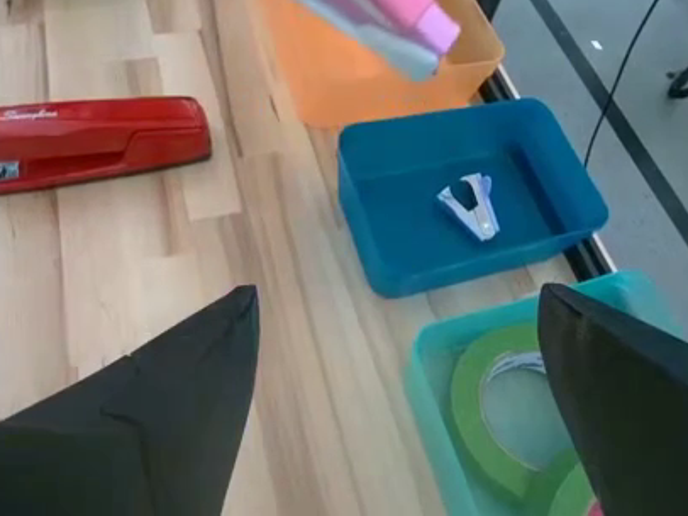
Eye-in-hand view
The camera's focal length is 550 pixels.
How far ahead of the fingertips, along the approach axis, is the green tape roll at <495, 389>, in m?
About 0.230 m, forward only.

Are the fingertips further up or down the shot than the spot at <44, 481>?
In the shot, the fingertips appear further up.

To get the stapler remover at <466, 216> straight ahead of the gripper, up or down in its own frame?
Go down.

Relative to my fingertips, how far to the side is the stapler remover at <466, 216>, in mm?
Close to 83 mm to the right.

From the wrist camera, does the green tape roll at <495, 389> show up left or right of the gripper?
I'd say right.

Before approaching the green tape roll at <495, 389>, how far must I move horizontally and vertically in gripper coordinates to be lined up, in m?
Go 0.092 m to the right and 0.201 m down.

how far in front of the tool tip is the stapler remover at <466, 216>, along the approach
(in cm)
Looks like 32.9 cm.

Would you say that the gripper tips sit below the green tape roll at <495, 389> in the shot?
No.

